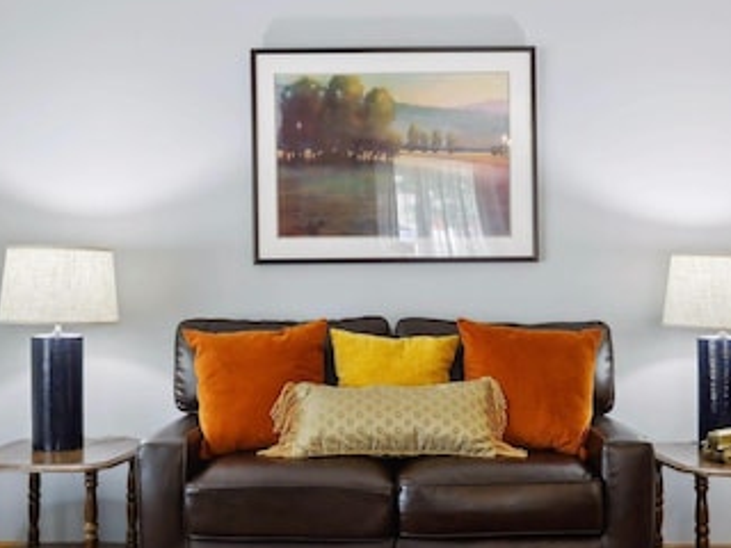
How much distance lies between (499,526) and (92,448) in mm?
1392

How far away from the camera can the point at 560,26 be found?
12.9ft

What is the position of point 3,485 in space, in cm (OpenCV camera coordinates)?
(-140, 82, 396)

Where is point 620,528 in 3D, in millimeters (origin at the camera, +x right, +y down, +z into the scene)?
(758, 758, 3012)

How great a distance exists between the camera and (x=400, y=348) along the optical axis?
3.51 metres

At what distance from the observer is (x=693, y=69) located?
12.8ft

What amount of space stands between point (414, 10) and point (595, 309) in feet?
4.38

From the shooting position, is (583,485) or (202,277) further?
(202,277)

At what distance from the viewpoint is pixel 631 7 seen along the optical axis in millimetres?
3936

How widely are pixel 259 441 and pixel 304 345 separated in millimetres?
373

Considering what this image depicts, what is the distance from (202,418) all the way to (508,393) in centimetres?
101

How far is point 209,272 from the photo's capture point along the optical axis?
3949 mm

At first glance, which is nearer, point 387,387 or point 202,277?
point 387,387

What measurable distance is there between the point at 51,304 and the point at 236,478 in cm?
92

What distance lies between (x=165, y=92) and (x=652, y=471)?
2271 millimetres

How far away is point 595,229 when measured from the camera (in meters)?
3.92

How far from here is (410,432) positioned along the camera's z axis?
10.4 ft

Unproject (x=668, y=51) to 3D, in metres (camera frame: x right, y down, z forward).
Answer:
(1.15, -0.85, 3.92)

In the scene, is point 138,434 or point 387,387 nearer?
point 387,387

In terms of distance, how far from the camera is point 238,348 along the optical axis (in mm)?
3466

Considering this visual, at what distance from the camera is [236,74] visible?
397cm
